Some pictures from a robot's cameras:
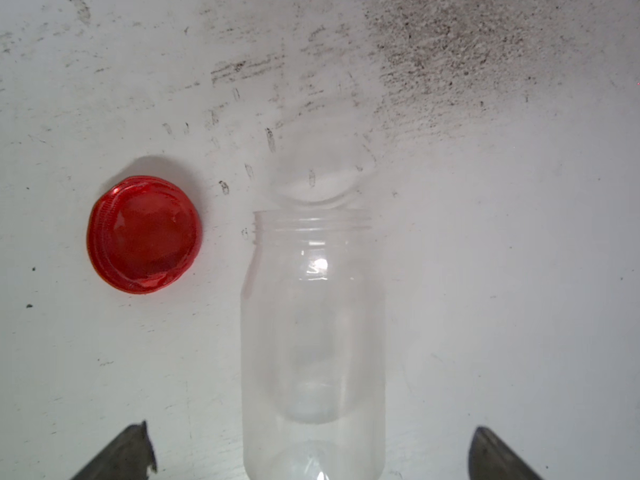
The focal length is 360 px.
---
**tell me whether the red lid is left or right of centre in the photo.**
left

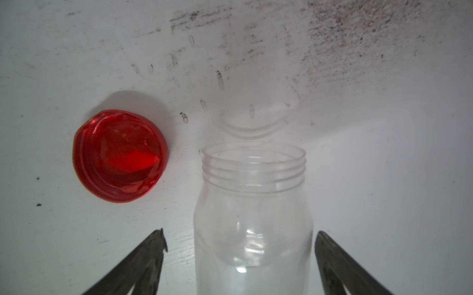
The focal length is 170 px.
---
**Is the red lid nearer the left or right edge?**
left

